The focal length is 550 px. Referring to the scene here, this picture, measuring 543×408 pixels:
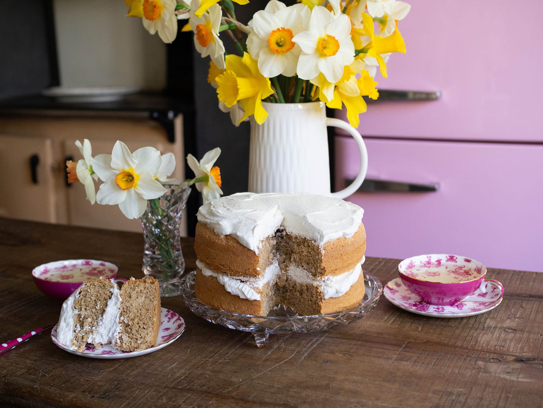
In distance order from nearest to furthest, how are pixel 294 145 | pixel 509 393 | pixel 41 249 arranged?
pixel 509 393 → pixel 294 145 → pixel 41 249

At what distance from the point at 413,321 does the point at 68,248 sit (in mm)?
805

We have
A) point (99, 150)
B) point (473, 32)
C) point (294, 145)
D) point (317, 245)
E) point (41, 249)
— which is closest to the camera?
point (317, 245)

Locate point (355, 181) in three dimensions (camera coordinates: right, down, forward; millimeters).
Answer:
(169, -46, 1122)

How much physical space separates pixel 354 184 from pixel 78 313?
1.91 feet

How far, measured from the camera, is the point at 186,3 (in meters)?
1.04

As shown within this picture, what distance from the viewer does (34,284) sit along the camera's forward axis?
1072mm

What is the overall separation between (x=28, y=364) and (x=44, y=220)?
1.87 meters

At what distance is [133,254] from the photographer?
1244 millimetres

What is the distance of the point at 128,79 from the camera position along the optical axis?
2904 millimetres

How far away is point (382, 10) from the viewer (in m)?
1.06

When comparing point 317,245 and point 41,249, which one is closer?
point 317,245

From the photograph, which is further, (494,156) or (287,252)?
(494,156)

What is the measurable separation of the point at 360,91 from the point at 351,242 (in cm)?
31

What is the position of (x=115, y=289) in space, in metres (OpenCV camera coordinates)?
(-0.24, 0.13, 0.84)

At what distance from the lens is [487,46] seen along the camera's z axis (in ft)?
5.68

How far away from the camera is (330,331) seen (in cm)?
87

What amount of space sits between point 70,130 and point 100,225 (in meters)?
0.43

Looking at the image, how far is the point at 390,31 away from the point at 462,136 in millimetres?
796

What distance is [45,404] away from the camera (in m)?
0.70

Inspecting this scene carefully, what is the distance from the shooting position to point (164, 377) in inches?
29.1

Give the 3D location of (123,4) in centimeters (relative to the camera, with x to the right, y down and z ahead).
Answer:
(-74, -100, 279)

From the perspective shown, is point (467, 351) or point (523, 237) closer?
point (467, 351)
